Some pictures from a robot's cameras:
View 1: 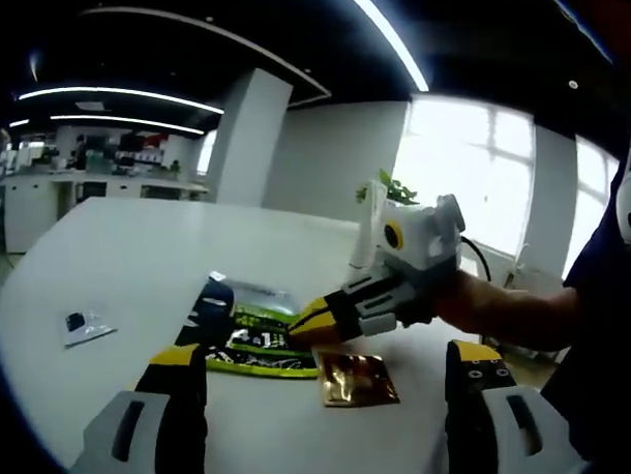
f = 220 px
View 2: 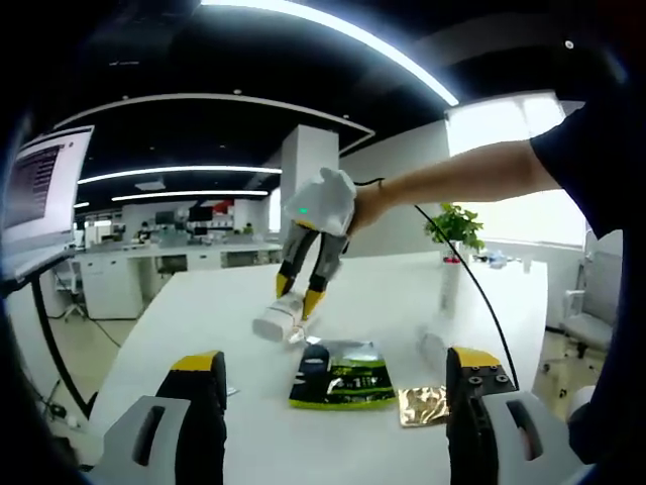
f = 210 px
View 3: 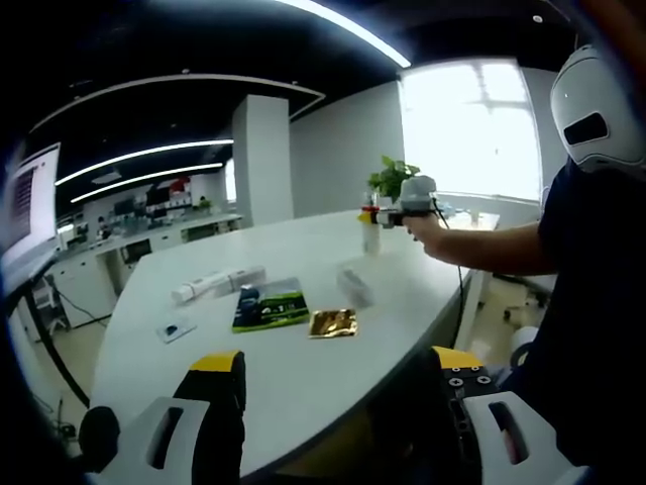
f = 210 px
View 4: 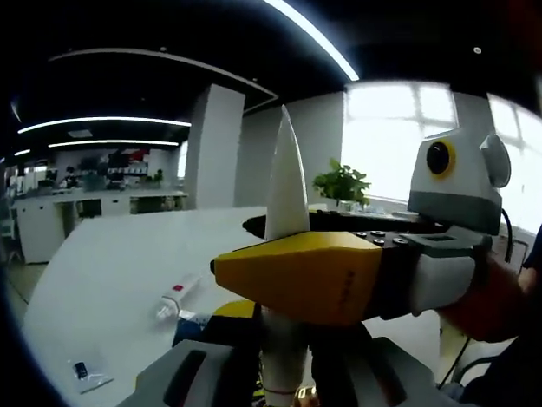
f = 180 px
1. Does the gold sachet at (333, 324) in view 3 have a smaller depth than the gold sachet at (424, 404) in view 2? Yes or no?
no
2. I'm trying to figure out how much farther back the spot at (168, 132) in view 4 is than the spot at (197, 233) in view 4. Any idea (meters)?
3.77
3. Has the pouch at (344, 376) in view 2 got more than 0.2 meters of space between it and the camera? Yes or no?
yes
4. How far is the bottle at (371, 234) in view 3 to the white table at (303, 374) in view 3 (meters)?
0.39
